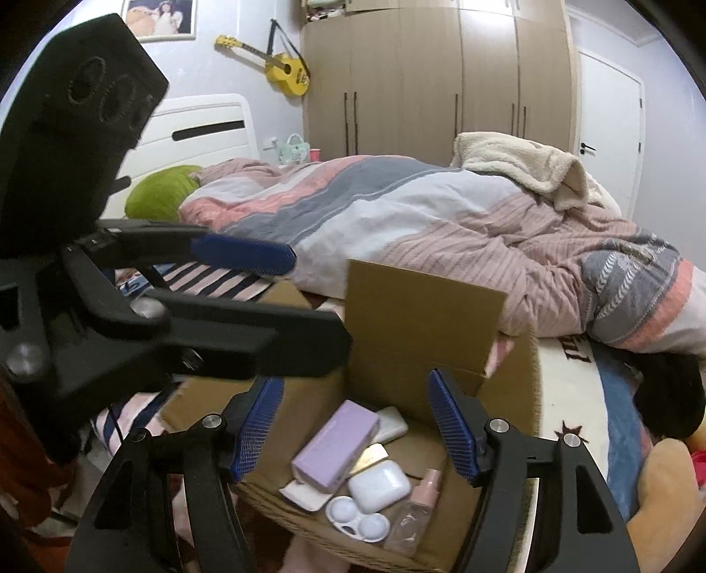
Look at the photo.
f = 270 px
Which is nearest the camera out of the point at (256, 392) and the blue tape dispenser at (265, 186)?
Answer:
no blue tape dispenser visible
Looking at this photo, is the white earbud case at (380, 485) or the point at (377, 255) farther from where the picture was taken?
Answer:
the point at (377, 255)
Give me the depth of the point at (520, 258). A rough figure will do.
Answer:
397 mm
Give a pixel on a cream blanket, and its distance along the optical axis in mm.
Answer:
(520, 167), 535 mm
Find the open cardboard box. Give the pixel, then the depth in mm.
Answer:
(423, 317), 208 mm
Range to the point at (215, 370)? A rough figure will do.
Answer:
49 mm
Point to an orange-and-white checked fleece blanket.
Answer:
no orange-and-white checked fleece blanket visible
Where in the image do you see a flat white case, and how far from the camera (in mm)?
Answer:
(391, 423), 257 mm
